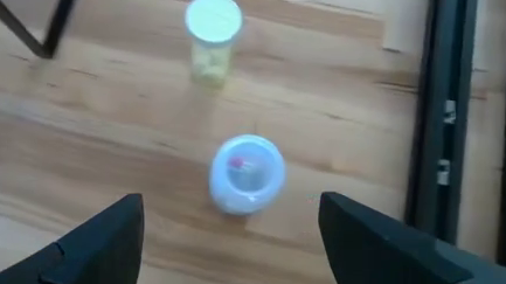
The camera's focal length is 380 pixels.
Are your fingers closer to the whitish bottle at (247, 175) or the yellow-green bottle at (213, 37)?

The whitish bottle

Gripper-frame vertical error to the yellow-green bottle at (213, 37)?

Up 3.9 cm

